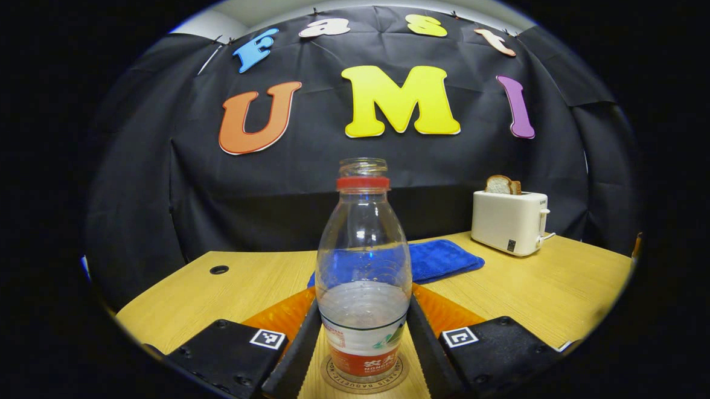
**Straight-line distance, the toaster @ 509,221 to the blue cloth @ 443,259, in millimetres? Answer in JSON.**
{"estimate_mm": 196}

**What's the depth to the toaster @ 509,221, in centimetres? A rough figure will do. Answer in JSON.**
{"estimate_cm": 33}

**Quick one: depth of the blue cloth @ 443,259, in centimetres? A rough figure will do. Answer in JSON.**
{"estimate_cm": 33}

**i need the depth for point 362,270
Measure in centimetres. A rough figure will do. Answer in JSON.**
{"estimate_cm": 9}

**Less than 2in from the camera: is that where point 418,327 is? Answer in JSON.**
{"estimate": false}

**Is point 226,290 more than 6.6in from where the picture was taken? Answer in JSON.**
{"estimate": true}

